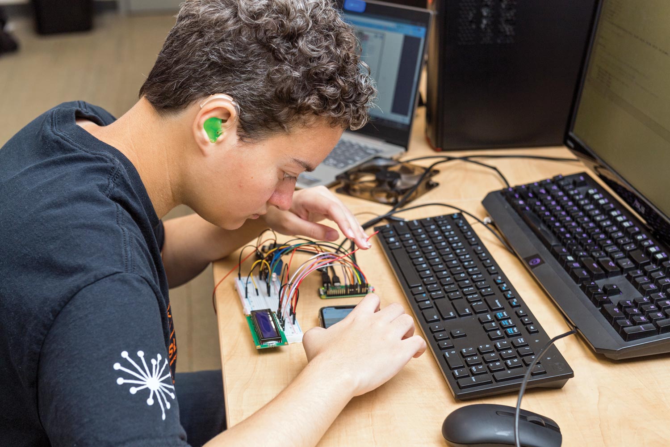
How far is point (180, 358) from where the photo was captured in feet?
6.19

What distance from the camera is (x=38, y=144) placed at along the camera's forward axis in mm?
795

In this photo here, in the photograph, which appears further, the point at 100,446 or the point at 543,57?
the point at 543,57

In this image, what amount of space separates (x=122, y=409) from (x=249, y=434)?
145 millimetres

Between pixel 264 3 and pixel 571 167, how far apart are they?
0.83 metres

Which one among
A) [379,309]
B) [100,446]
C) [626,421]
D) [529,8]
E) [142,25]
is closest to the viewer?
[100,446]

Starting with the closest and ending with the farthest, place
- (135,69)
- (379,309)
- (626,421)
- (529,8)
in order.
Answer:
1. (626,421)
2. (379,309)
3. (529,8)
4. (135,69)

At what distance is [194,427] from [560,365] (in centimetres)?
61

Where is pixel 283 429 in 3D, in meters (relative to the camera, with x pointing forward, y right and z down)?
(0.65, -0.06, 0.22)

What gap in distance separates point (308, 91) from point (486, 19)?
2.22ft

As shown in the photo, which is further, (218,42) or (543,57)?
(543,57)

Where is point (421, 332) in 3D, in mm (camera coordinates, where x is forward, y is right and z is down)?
(846, 124, 155)

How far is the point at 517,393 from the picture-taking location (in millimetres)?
742

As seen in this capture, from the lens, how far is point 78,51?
13.3 feet

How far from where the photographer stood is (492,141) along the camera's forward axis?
1400 millimetres

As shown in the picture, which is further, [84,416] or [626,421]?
[626,421]

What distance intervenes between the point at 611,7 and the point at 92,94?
10.2 feet

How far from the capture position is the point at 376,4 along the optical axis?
1.34 m

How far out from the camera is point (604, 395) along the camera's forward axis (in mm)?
747

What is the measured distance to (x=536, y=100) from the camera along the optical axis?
1360 millimetres

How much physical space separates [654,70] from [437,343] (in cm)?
54

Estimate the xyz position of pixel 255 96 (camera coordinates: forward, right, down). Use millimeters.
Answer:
(751, -100, -161)

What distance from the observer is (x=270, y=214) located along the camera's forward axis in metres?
1.04
